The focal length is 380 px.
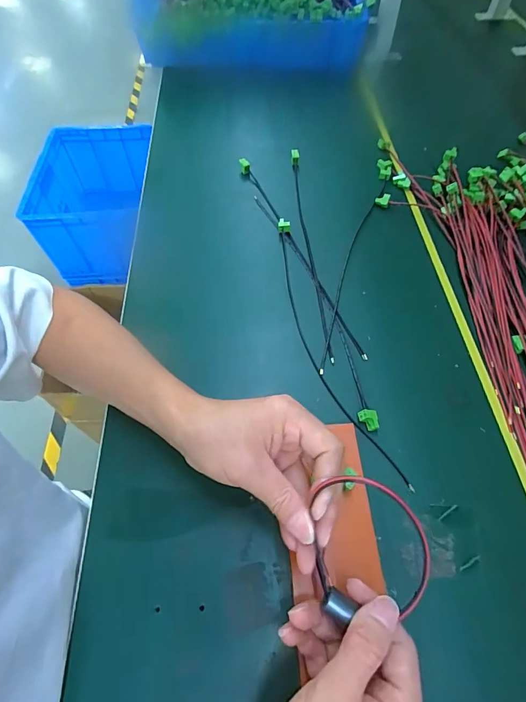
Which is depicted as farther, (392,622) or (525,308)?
(525,308)

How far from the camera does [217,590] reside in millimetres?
321

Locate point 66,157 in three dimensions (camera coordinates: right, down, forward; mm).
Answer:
(-649, -644, 1224)

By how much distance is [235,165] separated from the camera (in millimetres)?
570

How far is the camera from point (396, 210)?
0.53 metres

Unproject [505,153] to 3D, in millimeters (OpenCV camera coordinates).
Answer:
(378, -309, 576)

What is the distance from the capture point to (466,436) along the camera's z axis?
380 millimetres

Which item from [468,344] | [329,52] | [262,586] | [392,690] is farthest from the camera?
[329,52]

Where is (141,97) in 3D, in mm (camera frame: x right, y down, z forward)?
(-703, -1467, 2119)

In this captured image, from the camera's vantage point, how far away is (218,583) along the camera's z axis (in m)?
0.32

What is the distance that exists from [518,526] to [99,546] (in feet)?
1.17

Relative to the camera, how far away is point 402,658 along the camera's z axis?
0.803 feet

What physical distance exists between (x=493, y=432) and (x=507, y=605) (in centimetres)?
14.1

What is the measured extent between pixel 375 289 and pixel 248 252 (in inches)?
9.32

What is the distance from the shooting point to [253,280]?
638 millimetres

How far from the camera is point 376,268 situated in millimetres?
476

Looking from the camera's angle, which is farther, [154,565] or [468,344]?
[468,344]

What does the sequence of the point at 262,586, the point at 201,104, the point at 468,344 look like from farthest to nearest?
the point at 201,104
the point at 468,344
the point at 262,586

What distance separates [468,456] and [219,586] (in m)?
0.25

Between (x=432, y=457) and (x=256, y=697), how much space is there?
23.5 centimetres

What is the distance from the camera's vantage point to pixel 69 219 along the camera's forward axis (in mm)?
974

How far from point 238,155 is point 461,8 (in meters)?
0.87

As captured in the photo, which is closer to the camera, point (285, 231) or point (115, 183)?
point (285, 231)
